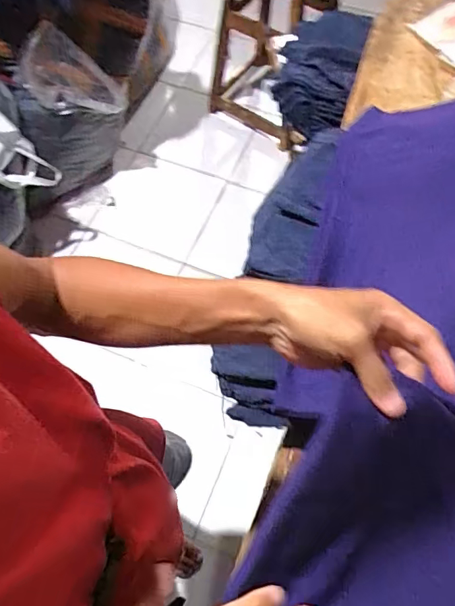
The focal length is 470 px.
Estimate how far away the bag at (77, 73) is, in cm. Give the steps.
Edge pixels: (32, 32), (120, 113)
Actual size ≈ 39.5 cm
Size in the image = √((120 − 32)² + (113 − 32)²) = 120 px
Distance = focal length × actual size / size in the image = 470 × 39.5 / 120 = 154.7 cm
